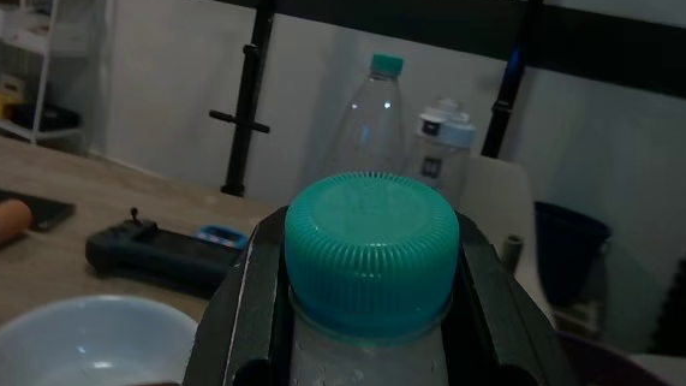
Q: How wide must the gripper open to fit around the green ribbed cap at x=370, y=237?
A: Something like 2.6 cm.
